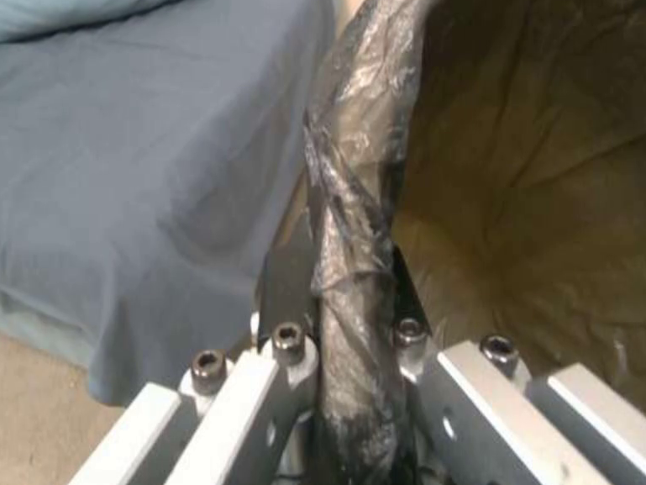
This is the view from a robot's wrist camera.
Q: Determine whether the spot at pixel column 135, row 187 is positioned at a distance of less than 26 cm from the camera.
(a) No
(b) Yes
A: (a) No
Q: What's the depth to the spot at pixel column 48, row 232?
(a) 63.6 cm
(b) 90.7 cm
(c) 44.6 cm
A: (c) 44.6 cm
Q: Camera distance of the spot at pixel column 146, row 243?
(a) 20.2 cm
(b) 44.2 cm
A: (b) 44.2 cm
